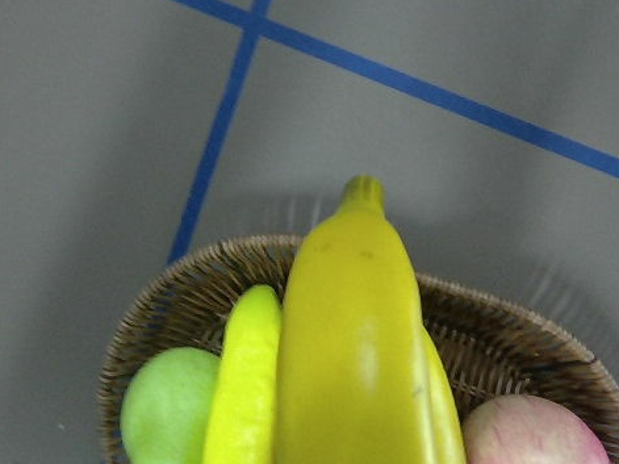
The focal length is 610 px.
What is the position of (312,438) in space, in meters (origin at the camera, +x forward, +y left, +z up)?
(0.131, -0.001, -0.044)

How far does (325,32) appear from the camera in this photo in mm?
354

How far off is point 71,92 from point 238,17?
0.377 feet

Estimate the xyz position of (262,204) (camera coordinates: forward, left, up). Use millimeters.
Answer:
(373, 29, 17)

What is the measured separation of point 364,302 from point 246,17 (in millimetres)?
264

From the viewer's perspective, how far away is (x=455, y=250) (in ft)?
1.199

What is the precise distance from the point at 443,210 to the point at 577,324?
10.5cm

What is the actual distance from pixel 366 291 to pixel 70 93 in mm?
300

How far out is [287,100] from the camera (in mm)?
362

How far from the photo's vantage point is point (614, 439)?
322mm

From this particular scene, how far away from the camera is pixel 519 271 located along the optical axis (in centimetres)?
36.4

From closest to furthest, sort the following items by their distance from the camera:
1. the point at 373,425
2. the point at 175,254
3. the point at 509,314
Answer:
the point at 373,425 < the point at 509,314 < the point at 175,254

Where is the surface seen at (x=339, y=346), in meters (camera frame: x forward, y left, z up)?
(0.137, -0.007, -0.026)

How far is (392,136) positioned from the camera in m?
0.358

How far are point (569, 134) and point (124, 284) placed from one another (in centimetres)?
28.6

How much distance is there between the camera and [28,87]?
378 mm

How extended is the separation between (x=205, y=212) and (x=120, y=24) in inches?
4.93

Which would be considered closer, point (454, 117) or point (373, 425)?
point (373, 425)

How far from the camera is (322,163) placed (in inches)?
14.37

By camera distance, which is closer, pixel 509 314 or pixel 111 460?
pixel 509 314

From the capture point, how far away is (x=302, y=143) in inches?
14.36

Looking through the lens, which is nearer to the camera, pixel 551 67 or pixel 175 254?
pixel 551 67

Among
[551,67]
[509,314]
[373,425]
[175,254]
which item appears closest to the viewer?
[373,425]
